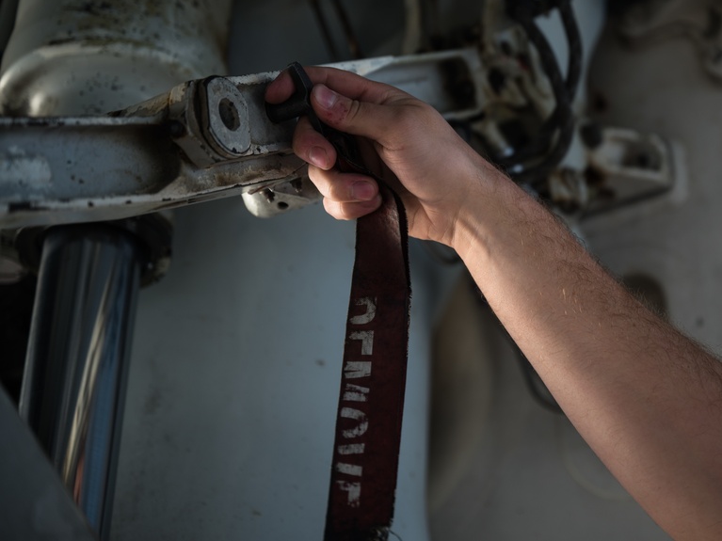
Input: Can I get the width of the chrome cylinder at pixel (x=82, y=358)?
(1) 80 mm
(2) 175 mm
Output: 1
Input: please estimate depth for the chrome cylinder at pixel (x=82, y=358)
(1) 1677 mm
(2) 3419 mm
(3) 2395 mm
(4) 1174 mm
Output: 4
